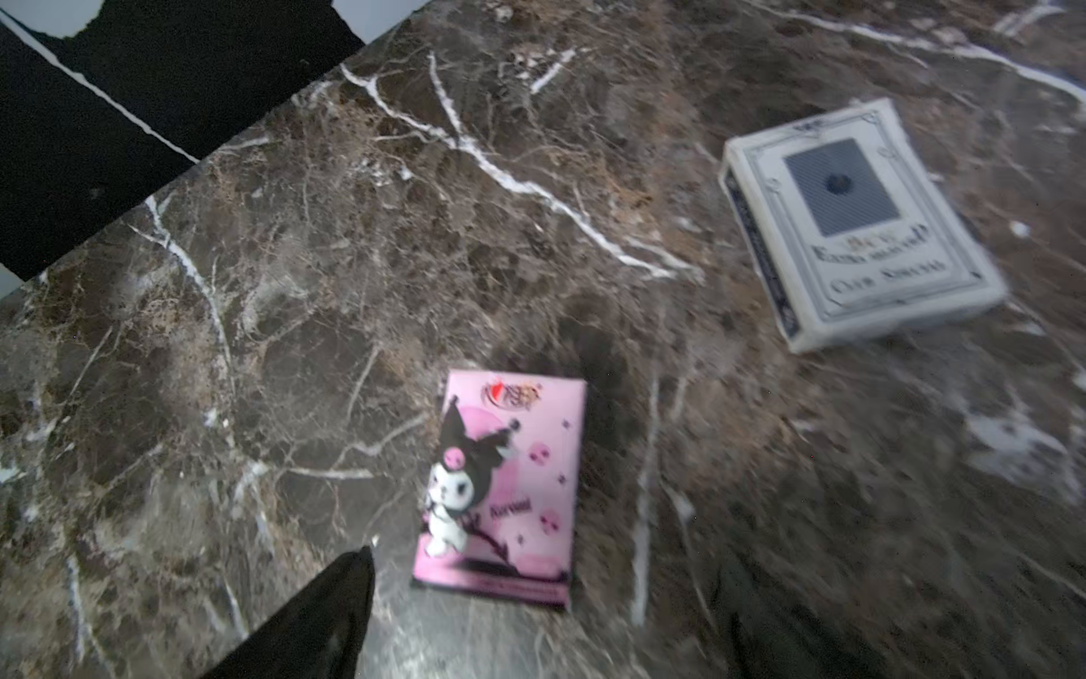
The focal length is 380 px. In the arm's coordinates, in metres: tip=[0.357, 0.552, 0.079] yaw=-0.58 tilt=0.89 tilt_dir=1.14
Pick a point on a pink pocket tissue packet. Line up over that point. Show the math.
Pink pocket tissue packet: pixel (506, 487)
Where the gripper would land: (557, 557)
Gap right in the image ≈ -0.017 m
Gap up in the image ≈ 0.020 m
Image right, in the arm's axes = (cos(yaw), sin(yaw)) = (cos(-0.58), sin(-0.58)) = (0.836, -0.548)
Image up, in the arm's axes = (-sin(yaw), cos(yaw)) = (0.548, 0.836)
Move = gap right × image right + gap up × image up = -0.017 × (0.836, -0.548) + 0.020 × (0.548, 0.836) = (-0.003, 0.026) m
Target = tip + move = (0.357, 0.552) + (-0.003, 0.026) = (0.354, 0.578) m
Length of the move = √((-0.003)² + 0.026²) = 0.026 m
Already lined up (within 0.02 m)? 0.026 ≥ 0.02, so no
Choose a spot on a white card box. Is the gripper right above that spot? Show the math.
White card box: pixel (858, 223)
Where the gripper would land: (557, 557)
Gap right in the image ≈ 0.118 m
Gap up in the image ≈ 0.108 m
Image right, in the arm's axes = (cos(yaw), sin(yaw)) = (cos(-0.58), sin(-0.58)) = (0.836, -0.548)
Image up, in the arm's axes = (-sin(yaw), cos(yaw)) = (0.548, 0.836)
Move = gap right × image right + gap up × image up = 0.118 × (0.836, -0.548) + 0.108 × (0.548, 0.836) = (0.158, 0.026) m
Target = tip + move = (0.357, 0.552) + (0.158, 0.026) = (0.515, 0.578) m
Length of the move = √(0.158² + 0.026²) = 0.160 m
Lined up (within 0.02 m)? 0.160 ≥ 0.02, so no
